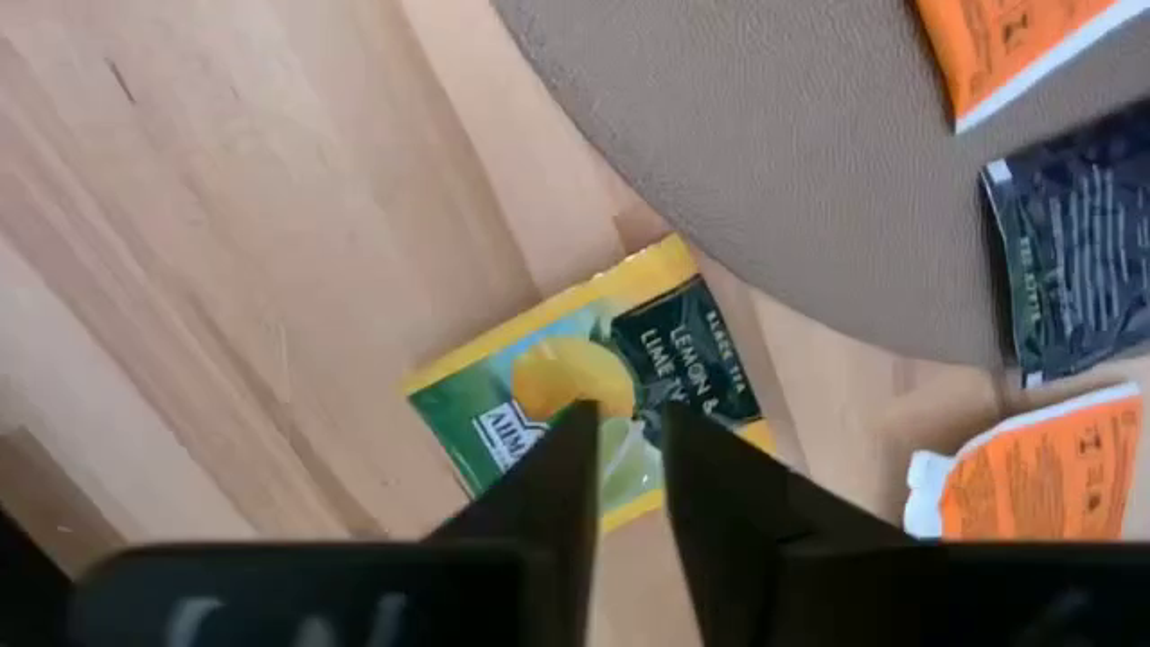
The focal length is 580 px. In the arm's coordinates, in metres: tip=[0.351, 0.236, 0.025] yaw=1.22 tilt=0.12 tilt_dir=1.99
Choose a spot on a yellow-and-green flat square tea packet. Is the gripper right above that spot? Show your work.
Yellow-and-green flat square tea packet: at (521, 387)
Where the gripper would land: (610, 371)
Gap right in the image ≈ -0.021 m
Gap up in the image ≈ -0.003 m
Image right, in the arm's axes = (cos(yaw), sin(yaw)) = (cos(1.22), sin(1.22)) = (0.344, 0.939)
Image up, in the arm's axes = (-sin(yaw), cos(yaw)) = (-0.939, 0.344)
Move = gap right · image right + gap up · image up = -0.021 · (0.344, 0.939) + (-0.003) · (-0.939, 0.344) = (-0.004, -0.021) m
Goal = tip + move = (0.351, 0.236) + (-0.004, -0.021) = (0.347, 0.215) m
Distance to move = √((-0.004)² + (-0.021)²) = 0.021 m
Lined up (within 0.02 m)? 0.021 ≥ 0.02, so no
